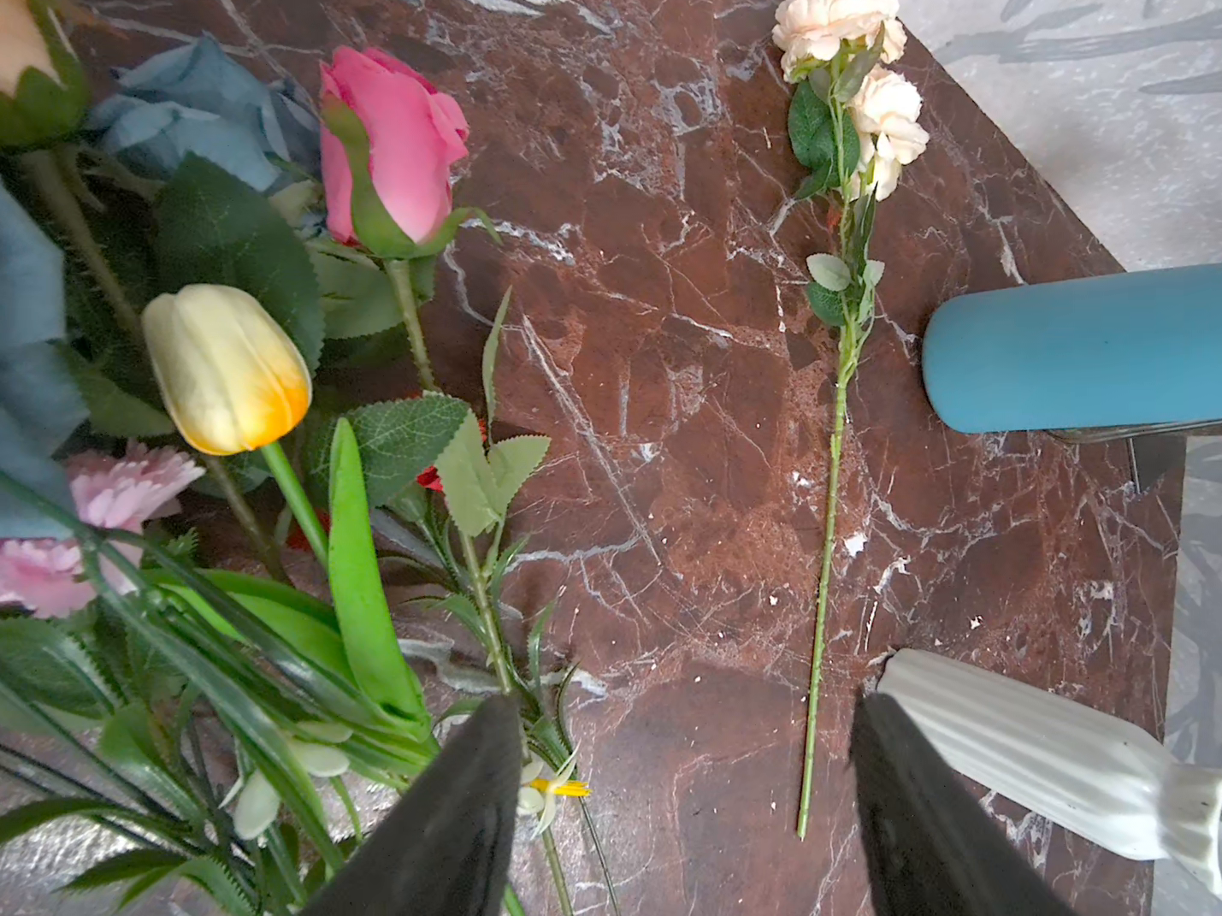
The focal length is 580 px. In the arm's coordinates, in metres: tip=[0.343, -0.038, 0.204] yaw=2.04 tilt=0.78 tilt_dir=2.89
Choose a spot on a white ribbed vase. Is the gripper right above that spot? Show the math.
White ribbed vase: pixel (1070, 760)
Going straight down, the gripper lands at: (472, 572)
Error right in the image ≈ 0.286 m
Error up in the image ≈ -0.107 m
Image right, in the arm's axes = (cos(yaw), sin(yaw)) = (cos(2.04), sin(2.04)) = (-0.452, 0.892)
Image up, in the arm's axes = (-sin(yaw), cos(yaw)) = (-0.892, -0.452)
Move = error right · image right + error up · image up = 0.286 · (-0.452, 0.892) + (-0.107) · (-0.892, -0.452) = (-0.034, 0.303) m
New position = tip + move = (0.343, -0.038) + (-0.034, 0.303) = (0.309, 0.265) m
Distance to move = √((-0.034)² + 0.303²) = 0.305 m
Lined up (within 0.02 m)? 0.305 ≥ 0.02, so no
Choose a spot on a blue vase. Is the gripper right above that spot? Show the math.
Blue vase: pixel (1218, 340)
Going straight down, the gripper lands at: (472, 572)
Error right in the image ≈ 0.336 m
Error up in the image ≈ 0.098 m
Image right, in the arm's axes = (cos(yaw), sin(yaw)) = (cos(2.04), sin(2.04)) = (-0.452, 0.892)
Image up, in the arm's axes = (-sin(yaw), cos(yaw)) = (-0.892, -0.452)
Move = error right · image right + error up · image up = 0.336 · (-0.452, 0.892) + 0.098 · (-0.892, -0.452) = (-0.239, 0.255) m
New position = tip + move = (0.343, -0.038) + (-0.239, 0.255) = (0.104, 0.217) m
Distance to move = √((-0.239)² + 0.255²) = 0.349 m
Lined up (within 0.02 m)? 0.349 ≥ 0.02, so no
